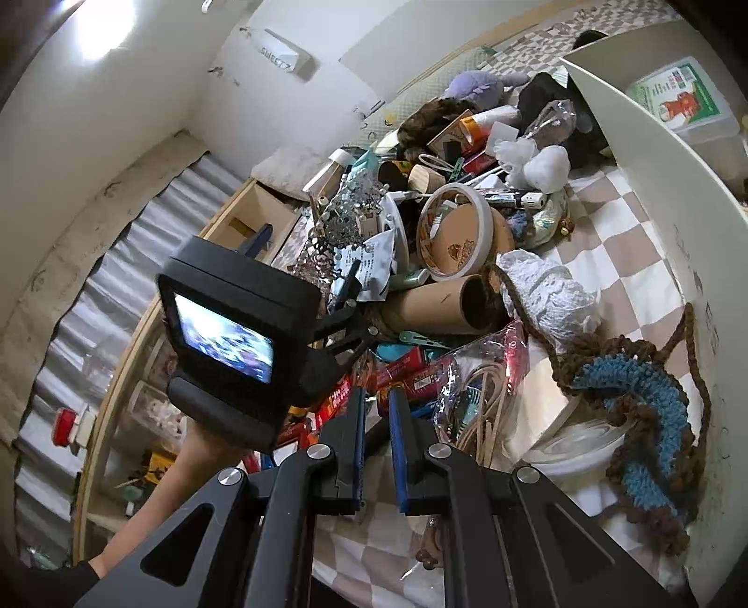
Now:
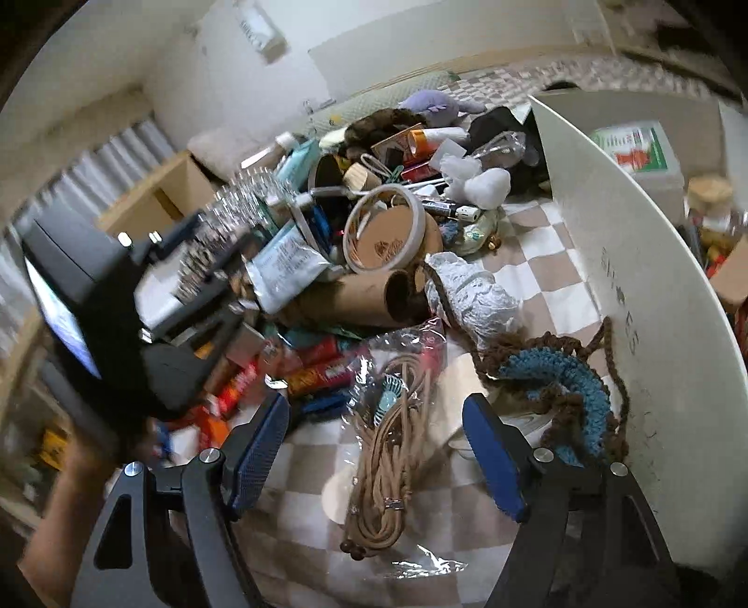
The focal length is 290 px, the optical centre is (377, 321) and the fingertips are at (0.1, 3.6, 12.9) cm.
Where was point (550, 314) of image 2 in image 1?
[631, 302]
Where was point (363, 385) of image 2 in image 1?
[448, 396]
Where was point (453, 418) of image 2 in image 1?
[532, 430]
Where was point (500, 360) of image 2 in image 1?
[574, 370]
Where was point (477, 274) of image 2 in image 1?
[549, 271]
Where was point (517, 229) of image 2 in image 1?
[588, 207]
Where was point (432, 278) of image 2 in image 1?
[504, 281]
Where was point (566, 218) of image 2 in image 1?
[634, 186]
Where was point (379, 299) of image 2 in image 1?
[456, 308]
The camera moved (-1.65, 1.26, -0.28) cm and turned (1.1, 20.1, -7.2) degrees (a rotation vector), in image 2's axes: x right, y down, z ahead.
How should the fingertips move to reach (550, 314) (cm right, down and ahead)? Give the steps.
In image 1: (631, 302)
Lens distortion: too large to triangulate
Estimated depth ≈ 16.9 cm
Right of the camera ≈ 11.7 cm
Down from the camera ≈ -0.5 cm
Offset = (right, down, depth) - fingertips = (11.7, -0.5, 16.9) - (0.1, 3.6, 12.9) = (11.6, -4.1, 4.0) cm
Would closing now pinch that exact spot? no
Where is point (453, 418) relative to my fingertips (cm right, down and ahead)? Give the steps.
In image 1: (532, 430)
Lens distortion: too large to triangulate
Estimated depth ≈ 14.8 cm
Right of the camera ≈ 4.2 cm
Down from the camera ≈ 5.3 cm
Offset = (right, down, depth) - fingertips = (4.2, 5.3, 14.8) - (0.1, 3.6, 12.9) = (4.1, 1.7, 1.9) cm
Would closing now pinch that exact spot? no
